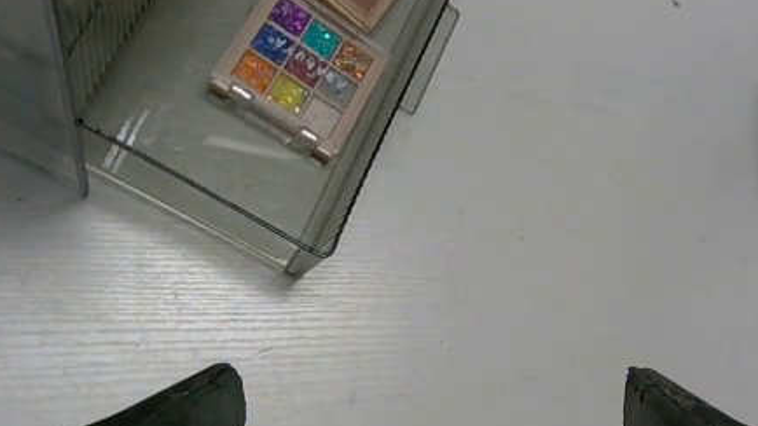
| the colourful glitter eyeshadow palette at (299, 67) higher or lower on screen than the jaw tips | higher |
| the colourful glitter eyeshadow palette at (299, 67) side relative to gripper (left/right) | left |
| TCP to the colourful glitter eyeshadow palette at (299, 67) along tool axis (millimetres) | 236 |
